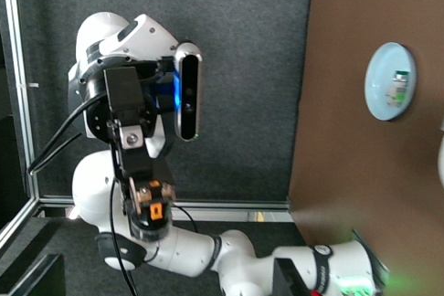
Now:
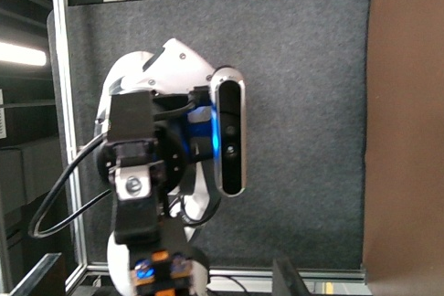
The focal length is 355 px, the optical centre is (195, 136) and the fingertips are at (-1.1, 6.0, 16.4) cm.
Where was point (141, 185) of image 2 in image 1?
[137, 138]
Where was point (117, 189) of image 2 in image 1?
[121, 141]
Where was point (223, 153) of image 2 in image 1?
[182, 109]
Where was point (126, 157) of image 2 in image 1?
[125, 119]
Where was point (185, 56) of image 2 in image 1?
[154, 30]
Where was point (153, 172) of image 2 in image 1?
[143, 129]
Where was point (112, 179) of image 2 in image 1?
[116, 134]
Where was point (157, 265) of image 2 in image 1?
[153, 188]
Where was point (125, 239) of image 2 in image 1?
[131, 174]
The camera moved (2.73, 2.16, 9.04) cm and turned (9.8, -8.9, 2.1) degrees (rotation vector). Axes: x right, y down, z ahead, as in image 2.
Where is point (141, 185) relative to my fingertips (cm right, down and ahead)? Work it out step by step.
Match in image 1: (137, 138)
Lens distortion: small
With the camera's turn undone = (137, 138) rotated by (-9.8, 8.9, -2.1) degrees = (194, 200)
Disparity in x = 194 - 141 = 53 px
Pixels from centre = 194 - 195 = -1 px
Depth = (focal length * move right - pixels from centre * move ahead) / disparity = (355 * 2.73 - (-1) * 9.04) / 53 = (969.15 - (-9.04)) / 53 = 978.19 / 53 = 18.5 cm
Right of the camera = (x - centre x) * depth / focal length = (141 - 195) * 18.5 / 355 = -2.8 cm
Down from the camera = (y - centre y) * depth / focal length = (185 - 136) * 18.5 / 355 = 2.6 cm
From the fingertips = (right, down, depth) - fingertips = (-2.8, 2.6, 18.5) - (-1.1, 6.0, 16.4) = (-1.7, -3.4, 2.1) cm
If I closed now, would that point be between the fingertips? no
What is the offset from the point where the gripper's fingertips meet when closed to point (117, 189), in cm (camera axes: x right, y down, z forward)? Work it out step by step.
Match in image 1: (121, 141)
Lens distortion: small
With the camera's turn undone = (121, 141) rotated by (-9.8, 8.9, -2.1) degrees = (178, 204)
Disparity in x = 178 - 117 = 61 px
Pixels from centre = 178 - 195 = -17 px
Depth = (focal length * move right - pixels from centre * move ahead) / disparity = (355 * 2.73 - (-17) * 9.04) / 61 = (969.15 - (-153.68)) / 61 = 1122.83 / 61 = 18.4 cm
Right of the camera = (x - centre x) * depth / focal length = (117 - 195) * 18.4 / 355 = -4.0 cm
Down from the camera = (y - centre y) * depth / focal length = (189 - 136) * 18.4 / 355 = 2.7 cm
From the fingertips = (right, down, depth) - fingertips = (-4.0, 2.7, 18.4) - (-1.1, 6.0, 16.4) = (-2.9, -3.3, 2.0) cm
If I closed now, would that point be between the fingertips? no
